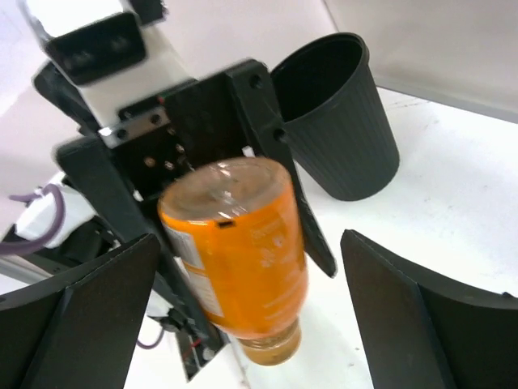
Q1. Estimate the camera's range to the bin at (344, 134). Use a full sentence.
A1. The range from the camera to the bin at (344, 134) is 54.5cm.

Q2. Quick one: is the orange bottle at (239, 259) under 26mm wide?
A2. no

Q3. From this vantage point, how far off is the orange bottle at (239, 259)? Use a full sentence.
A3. Relative to the camera, the orange bottle at (239, 259) sits at a depth of 15.0cm.

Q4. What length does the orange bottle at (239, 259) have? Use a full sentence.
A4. Along its longest axis, the orange bottle at (239, 259) measures 12.7cm.

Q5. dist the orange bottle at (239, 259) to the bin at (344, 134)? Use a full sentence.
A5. The direct distance between the orange bottle at (239, 259) and the bin at (344, 134) works out to 44.5cm.

